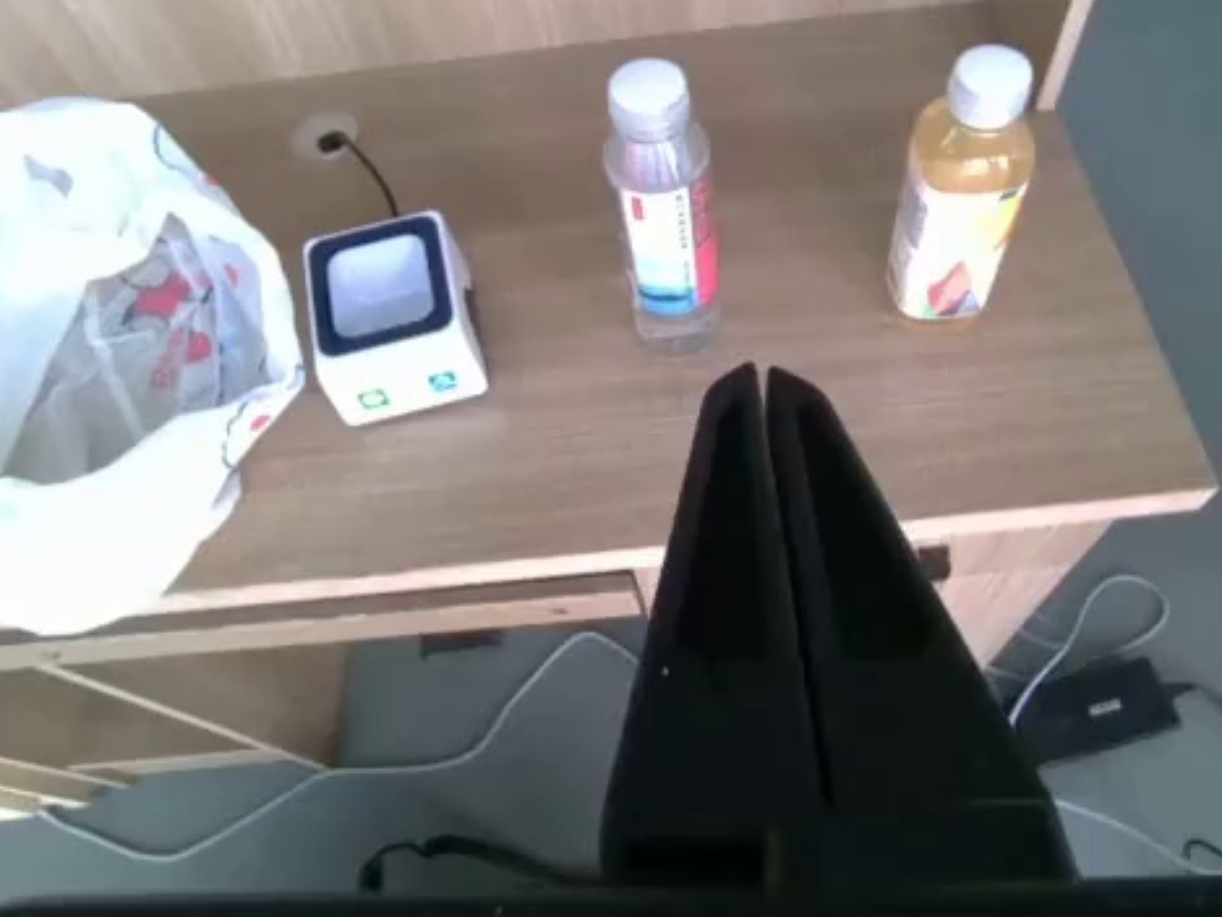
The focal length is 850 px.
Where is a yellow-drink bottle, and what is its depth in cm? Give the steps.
Location: (956, 192)
Edges: (906, 172), (1024, 194)
Size in pixels = sqrt((1024 - 906)^2 + (194 - 172)^2) = 120 px
Actual size: about 6.5 cm
Depth = focal length * actual size / size in pixels = 850 * 6.5 / 120 = 46.0 cm
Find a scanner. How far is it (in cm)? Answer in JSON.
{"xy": [395, 317], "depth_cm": 51.7}
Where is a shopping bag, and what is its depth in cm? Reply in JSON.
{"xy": [50, 343], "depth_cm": 58.5}
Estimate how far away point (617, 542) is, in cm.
49.9
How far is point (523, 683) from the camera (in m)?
1.167
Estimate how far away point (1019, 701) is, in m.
1.141
